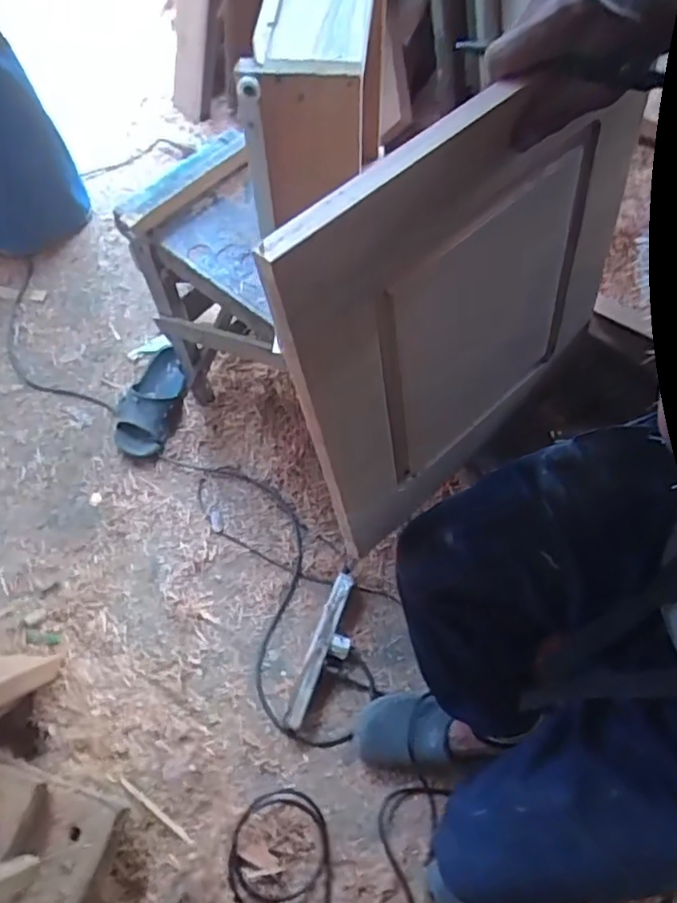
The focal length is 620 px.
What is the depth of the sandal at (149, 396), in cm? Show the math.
Edges: (177, 357), (119, 451)
Physical span ≈ 23.4 cm
Span in the image = sqrt((177 - 119)^2 + (451 - 357)^2) = 110 px
Distance from the camera = focal length * physical span / span in the image = 620 * 23.4 / 110 = 131.9 cm
